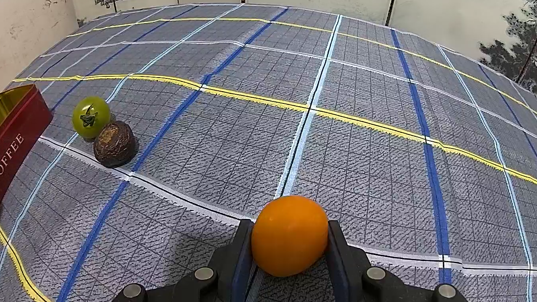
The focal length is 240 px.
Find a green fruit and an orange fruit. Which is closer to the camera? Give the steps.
Green fruit: pixel (92, 114), depth ≈ 14.7 cm
Orange fruit: pixel (288, 238), depth ≈ 9.7 cm
Comparison: 9.7 < 14.7
Answer: orange fruit
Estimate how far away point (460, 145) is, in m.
0.187
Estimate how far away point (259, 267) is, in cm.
10.5
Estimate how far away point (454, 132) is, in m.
0.198
